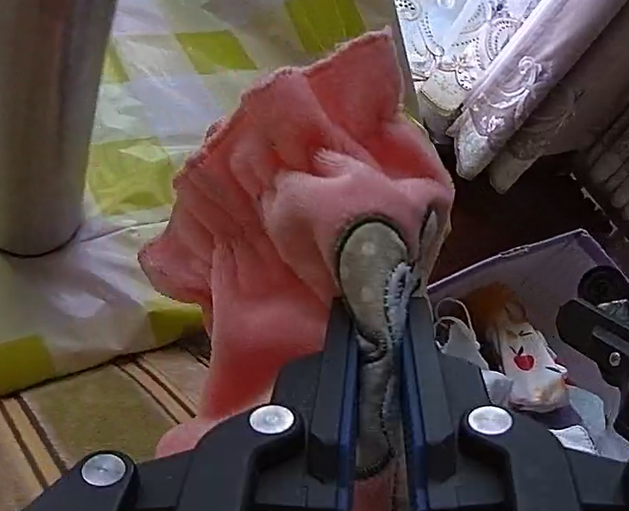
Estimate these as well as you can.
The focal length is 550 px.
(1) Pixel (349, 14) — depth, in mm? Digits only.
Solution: 420
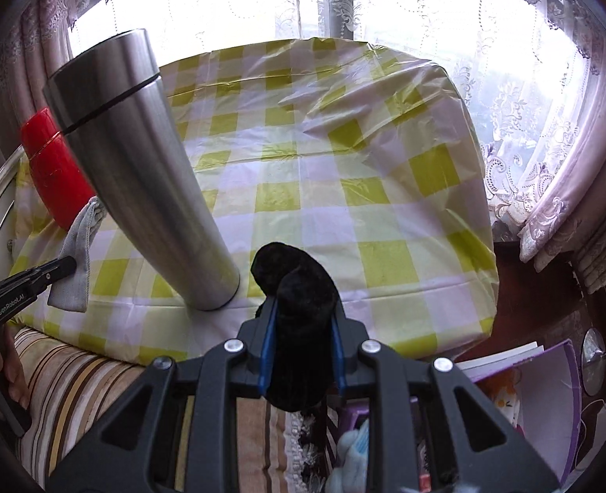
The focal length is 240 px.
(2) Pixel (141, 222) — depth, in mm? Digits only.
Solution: 114
